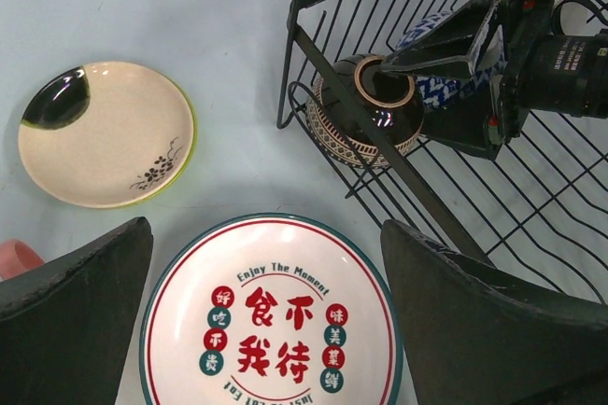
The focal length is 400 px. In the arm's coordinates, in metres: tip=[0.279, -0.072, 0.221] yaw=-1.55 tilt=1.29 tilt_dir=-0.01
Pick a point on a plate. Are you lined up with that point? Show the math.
Plate: pixel (272, 330)
Going straight down, the gripper lands at: (240, 297)
Offset right in the picture ≈ 0.025 m
Offset up in the picture ≈ -0.026 m
Picture right, in the arm's axes = (cos(yaw), sin(yaw)) = (cos(-1.55), sin(-1.55)) = (0.021, -1.000)
Picture up, in the arm's axes = (-sin(yaw), cos(yaw)) = (1.000, 0.021)
Move = offset right * picture right + offset up * picture up = 0.025 * (0.021, -1.000) + (-0.026) * (1.000, 0.021) = (-0.025, -0.026) m
Target = tip + move = (0.279, -0.072) + (-0.025, -0.026) = (0.254, -0.098) m
Length of the move = sqrt((-0.025)^2 + (-0.026)^2) = 0.036 m
Lined up (within 0.02 m)? 0.036 >= 0.02, so no
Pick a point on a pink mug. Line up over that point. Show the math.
Pink mug: pixel (15, 258)
Going straight down, the gripper lands at: (240, 297)
Offset right in the picture ≈ -0.148 m
Offset up in the picture ≈ 0.015 m
Picture right, in the arm's axes = (cos(yaw), sin(yaw)) = (cos(-1.55), sin(-1.55)) = (0.021, -1.000)
Picture up, in the arm's axes = (-sin(yaw), cos(yaw)) = (1.000, 0.021)
Move = offset right * picture right + offset up * picture up = -0.148 * (0.021, -1.000) + 0.015 * (1.000, 0.021) = (0.012, 0.148) m
Target = tip + move = (0.279, -0.072) + (0.012, 0.148) = (0.291, 0.076) m
Length of the move = sqrt(0.012^2 + 0.148^2) = 0.148 m
Lined up before moving (within 0.02 m)? 0.148 >= 0.02, so no
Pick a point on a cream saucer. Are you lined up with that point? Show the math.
Cream saucer: pixel (106, 132)
Going straight down, the gripper lands at: (240, 297)
Offset right in the picture ≈ -0.129 m
Offset up in the picture ≈ 0.151 m
Picture right, in the arm's axes = (cos(yaw), sin(yaw)) = (cos(-1.55), sin(-1.55)) = (0.021, -1.000)
Picture up, in the arm's axes = (-sin(yaw), cos(yaw)) = (1.000, 0.021)
Move = offset right * picture right + offset up * picture up = -0.129 * (0.021, -1.000) + 0.151 * (1.000, 0.021) = (0.148, 0.132) m
Target = tip + move = (0.279, -0.072) + (0.148, 0.132) = (0.427, 0.060) m
Length of the move = sqrt(0.148^2 + 0.132^2) = 0.198 m
Lined up (within 0.02 m)? 0.198 >= 0.02, so no
